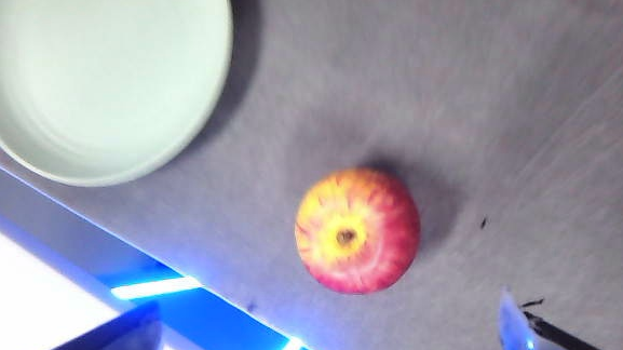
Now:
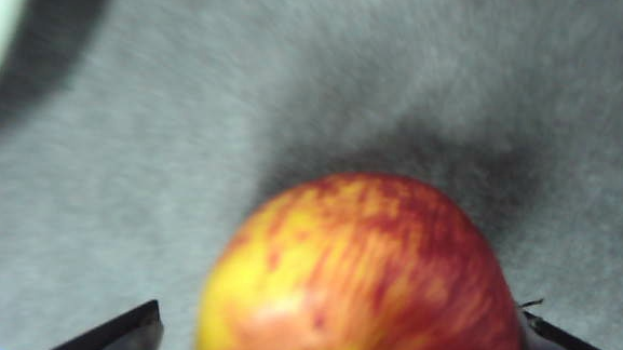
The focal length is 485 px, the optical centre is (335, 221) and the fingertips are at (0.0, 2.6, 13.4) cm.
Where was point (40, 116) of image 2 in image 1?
[208, 146]
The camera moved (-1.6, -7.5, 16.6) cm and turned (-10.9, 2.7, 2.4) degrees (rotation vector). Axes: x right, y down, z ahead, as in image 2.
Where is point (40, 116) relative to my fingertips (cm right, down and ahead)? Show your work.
In image 1: (208, 146)
Lens distortion: small
With the camera's turn undone = (208, 146) rotated by (10.9, -2.7, -2.4) degrees = (171, 52)
Disparity in x = 171 − 40 = 131 px
Pixels from centre = 171 − 335 = -164 px
Depth = (focal length × move right − pixels from centre × move ahead) ÷ disparity = (485 × (-1.6) − (-164) × 16.6) ÷ 131 = (-776 − (-2722.4)) ÷ 131 = 1946.4 ÷ 131 = 14.9 cm
Right of the camera = (x − centre x) × depth ÷ focal length = (40 − 335) × 14.9 ÷ 485 = -9.1 cm
Down from the camera = (y − centre y) × depth ÷ focal length = (116 − 221) × 14.9 ÷ 485 = -3.2 cm
Offset = (right, down, depth) − fingertips = (-9.1, -3.2, 14.9) − (0.0, 2.6, 13.4) = (-9.1, -5.8, 1.5) cm
Would the fingertips close on that exact spot? no
